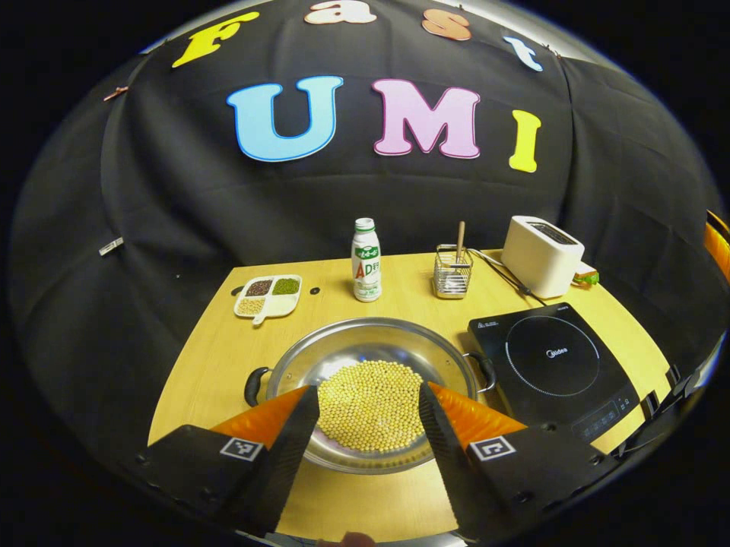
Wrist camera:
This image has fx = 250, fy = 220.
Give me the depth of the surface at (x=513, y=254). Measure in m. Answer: 0.583 m.
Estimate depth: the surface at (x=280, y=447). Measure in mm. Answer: 73 mm.
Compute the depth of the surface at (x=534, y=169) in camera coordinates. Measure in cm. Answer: 67.0 cm.
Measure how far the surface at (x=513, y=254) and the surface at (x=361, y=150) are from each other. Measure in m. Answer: 0.544 m.
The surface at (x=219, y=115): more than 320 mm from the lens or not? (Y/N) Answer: Y.
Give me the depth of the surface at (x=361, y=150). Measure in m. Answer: 0.619 m.
